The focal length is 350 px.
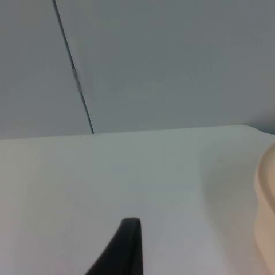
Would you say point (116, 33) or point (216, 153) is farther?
point (216, 153)

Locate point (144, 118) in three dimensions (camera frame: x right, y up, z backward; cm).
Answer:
(1.2, 3.3, -59.8)

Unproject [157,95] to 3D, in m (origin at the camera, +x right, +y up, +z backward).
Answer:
(0.032, 0.066, -0.558)

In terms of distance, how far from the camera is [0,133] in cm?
62.4

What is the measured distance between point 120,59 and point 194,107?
0.509 ft

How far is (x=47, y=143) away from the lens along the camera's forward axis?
624 millimetres

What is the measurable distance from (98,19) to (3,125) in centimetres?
26.9

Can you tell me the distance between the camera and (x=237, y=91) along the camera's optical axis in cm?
55.5

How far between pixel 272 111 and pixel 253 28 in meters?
0.179

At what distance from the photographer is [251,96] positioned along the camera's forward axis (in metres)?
0.564

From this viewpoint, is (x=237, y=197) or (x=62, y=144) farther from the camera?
(x=62, y=144)

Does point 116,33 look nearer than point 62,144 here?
Yes

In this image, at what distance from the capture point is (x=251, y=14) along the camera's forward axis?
0.450 meters

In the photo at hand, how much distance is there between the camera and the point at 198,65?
0.513 metres

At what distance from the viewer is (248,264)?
44.0 cm

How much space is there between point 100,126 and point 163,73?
0.523ft

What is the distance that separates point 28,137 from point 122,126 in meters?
0.168

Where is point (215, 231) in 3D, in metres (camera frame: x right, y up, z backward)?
(0.107, -0.129, -0.477)

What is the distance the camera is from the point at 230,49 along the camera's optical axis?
492 millimetres

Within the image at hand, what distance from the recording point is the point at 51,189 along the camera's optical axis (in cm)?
55.2

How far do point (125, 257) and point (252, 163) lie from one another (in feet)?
1.565
